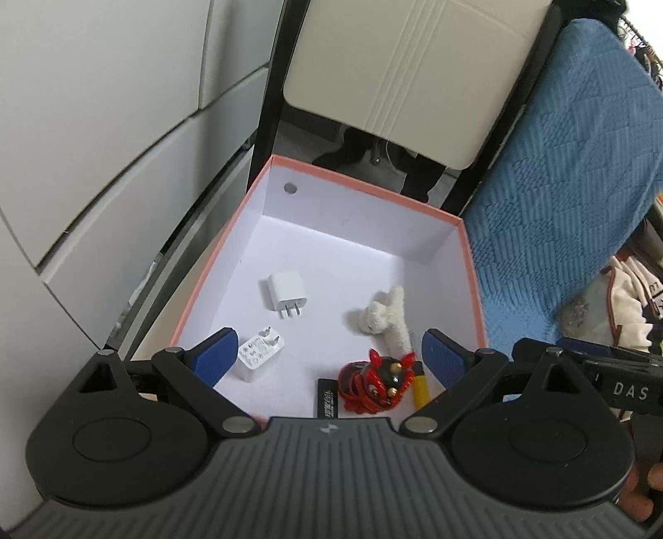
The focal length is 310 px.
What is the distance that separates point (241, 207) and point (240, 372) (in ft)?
0.647

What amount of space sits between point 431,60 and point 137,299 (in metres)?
0.635

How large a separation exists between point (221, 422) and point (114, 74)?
1.228ft

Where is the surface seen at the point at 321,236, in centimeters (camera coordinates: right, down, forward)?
(-1.1, -4.3, 53.0)

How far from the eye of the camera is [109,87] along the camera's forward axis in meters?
0.239

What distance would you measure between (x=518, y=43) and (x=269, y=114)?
1.326ft

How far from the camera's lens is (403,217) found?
49.1 centimetres

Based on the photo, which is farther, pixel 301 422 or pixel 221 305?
pixel 221 305

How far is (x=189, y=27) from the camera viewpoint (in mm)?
324

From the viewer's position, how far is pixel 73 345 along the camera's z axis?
0.996ft

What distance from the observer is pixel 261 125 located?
471 millimetres

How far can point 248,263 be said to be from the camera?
1.493 feet

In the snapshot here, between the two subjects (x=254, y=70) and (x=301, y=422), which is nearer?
(x=301, y=422)

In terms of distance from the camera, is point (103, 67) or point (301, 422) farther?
point (103, 67)

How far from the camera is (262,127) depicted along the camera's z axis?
47.3 centimetres

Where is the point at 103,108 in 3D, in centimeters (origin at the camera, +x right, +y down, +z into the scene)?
(-25.4, -17.4, 24.8)

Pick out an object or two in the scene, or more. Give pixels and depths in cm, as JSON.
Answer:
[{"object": "chargers", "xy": [286, 292], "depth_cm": 40.7}]

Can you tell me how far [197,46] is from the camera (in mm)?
370
